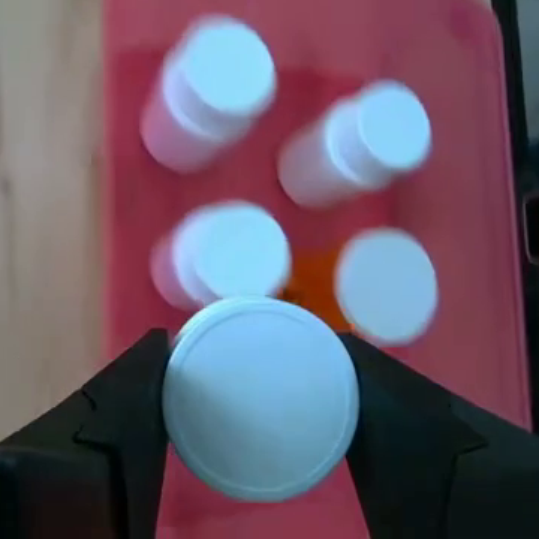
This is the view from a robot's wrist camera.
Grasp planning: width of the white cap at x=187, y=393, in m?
0.034 m
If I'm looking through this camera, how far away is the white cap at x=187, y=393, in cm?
8.5 cm
